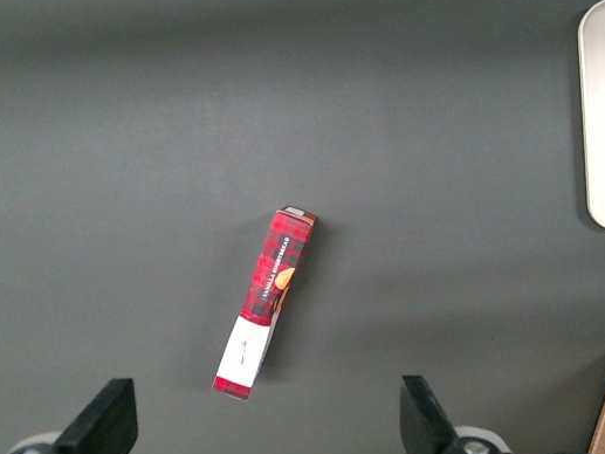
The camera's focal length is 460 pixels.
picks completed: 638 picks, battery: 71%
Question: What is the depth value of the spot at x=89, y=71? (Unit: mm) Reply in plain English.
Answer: Its depth is about 551 mm.

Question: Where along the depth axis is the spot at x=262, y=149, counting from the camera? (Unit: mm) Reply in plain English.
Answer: The depth is 553 mm.

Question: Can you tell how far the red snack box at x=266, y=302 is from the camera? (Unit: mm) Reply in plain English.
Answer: Close to 487 mm.

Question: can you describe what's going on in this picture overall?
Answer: a slim plaid and white package is lying at an angle on a plain grey surface. two dark gripper fingers reach in from the bottom edge, one on each side. part of a pale, rounded object shows at the upper right, and a bit of something brownish peeks in at the lower right.

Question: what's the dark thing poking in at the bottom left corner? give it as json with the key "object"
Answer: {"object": "gripper finger"}

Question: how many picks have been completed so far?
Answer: 638 picks

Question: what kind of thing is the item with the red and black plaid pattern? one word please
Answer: box

